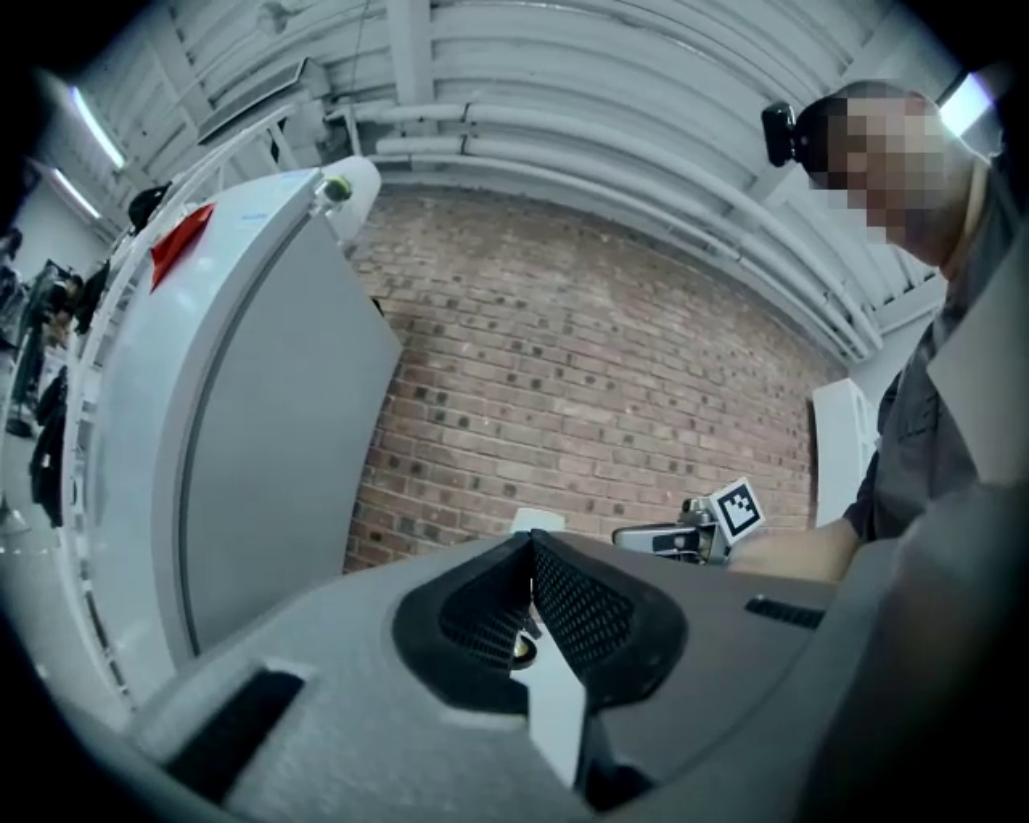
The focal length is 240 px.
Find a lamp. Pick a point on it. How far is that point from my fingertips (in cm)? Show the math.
Where the fingertips would meet: at (537, 522), depth ≈ 11.0 cm
Lamp: at (534, 521), depth ≈ 51.3 cm
Forward = object depth − fingertip depth = 51.3 − 11.0 = 40.3 cm
Right of the fingertips ≈ 2.3 cm
Down from the fingertips ≈ 19.3 cm
Straight-line distance = √(forward² + right² + down²) = √(40.3² + 2.3² + 19.3²) = 44.7 cm
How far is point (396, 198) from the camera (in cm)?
96.6
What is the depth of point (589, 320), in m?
0.887
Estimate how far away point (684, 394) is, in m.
0.863
